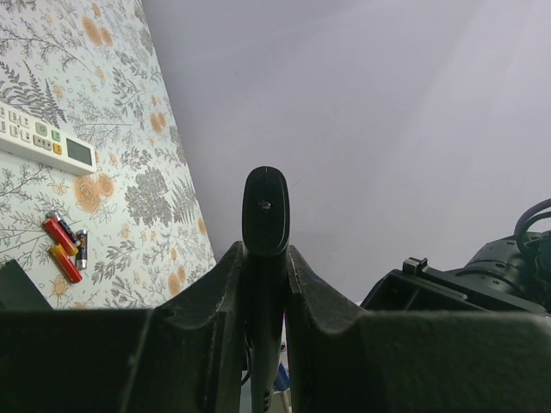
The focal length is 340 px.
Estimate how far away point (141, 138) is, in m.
0.563
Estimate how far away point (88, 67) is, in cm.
45.5
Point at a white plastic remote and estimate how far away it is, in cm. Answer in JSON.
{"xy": [27, 137], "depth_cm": 29.7}
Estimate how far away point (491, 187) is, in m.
0.735
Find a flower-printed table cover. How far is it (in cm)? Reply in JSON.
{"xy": [79, 64], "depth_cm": 43.9}
